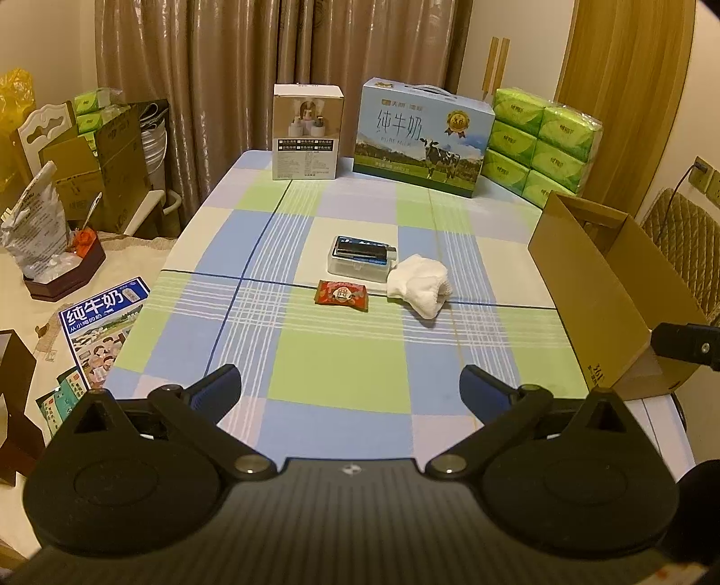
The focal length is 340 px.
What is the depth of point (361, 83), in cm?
128.3
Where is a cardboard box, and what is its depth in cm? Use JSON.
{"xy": [418, 135], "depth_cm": 62.0}
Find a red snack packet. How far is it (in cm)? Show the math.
Location: (331, 293)
Opposite edges: (316, 290), (367, 298)
Size in the image = √((367 - 316)² + (298 - 290)²) = 52 px
Actual size ≈ 6.7 cm
Depth = focal length · actual size / size in the image = 340 · 6.7 / 52 = 43.8 cm
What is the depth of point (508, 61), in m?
0.82
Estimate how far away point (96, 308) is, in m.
0.55
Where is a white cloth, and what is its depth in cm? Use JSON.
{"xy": [418, 281], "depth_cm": 40.9}
